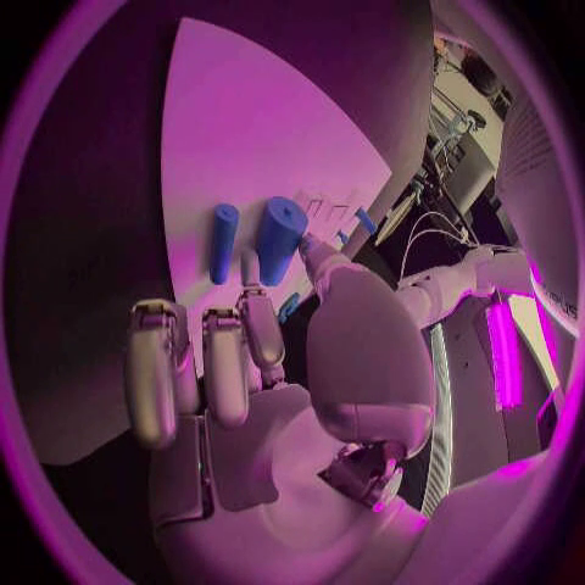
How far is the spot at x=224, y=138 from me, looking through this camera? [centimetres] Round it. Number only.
6
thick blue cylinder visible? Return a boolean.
True
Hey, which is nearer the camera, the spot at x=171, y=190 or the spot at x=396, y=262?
spot at x=171, y=190
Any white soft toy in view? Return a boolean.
False
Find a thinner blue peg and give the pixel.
x=223, y=240
